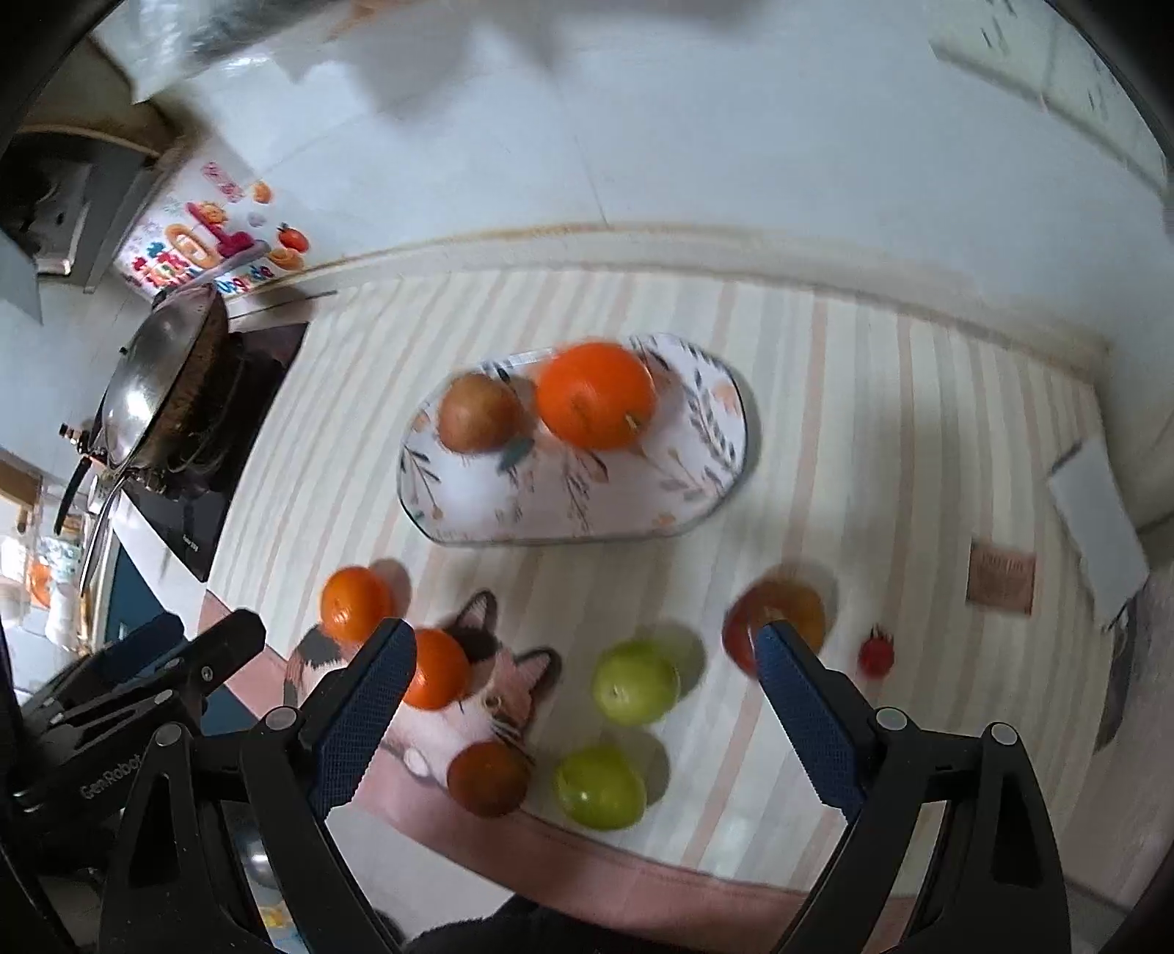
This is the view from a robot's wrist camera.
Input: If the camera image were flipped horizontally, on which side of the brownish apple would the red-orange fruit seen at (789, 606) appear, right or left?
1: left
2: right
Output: 1
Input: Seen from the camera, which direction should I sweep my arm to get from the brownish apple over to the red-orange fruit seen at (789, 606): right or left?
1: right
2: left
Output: 1
